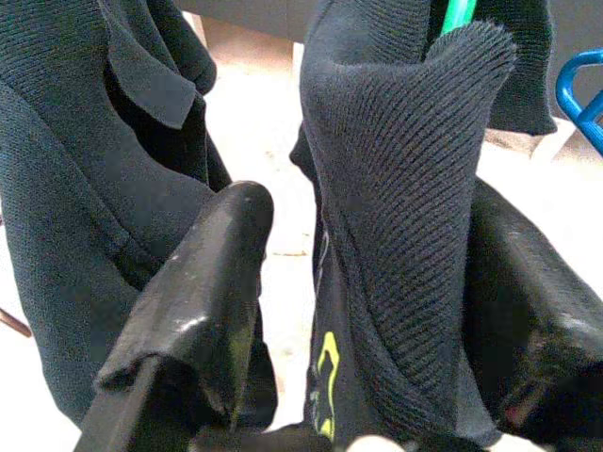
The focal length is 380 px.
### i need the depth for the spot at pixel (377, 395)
~6.5 cm

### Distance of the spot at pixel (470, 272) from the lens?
~6.7 cm

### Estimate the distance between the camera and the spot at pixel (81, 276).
~15.6 cm

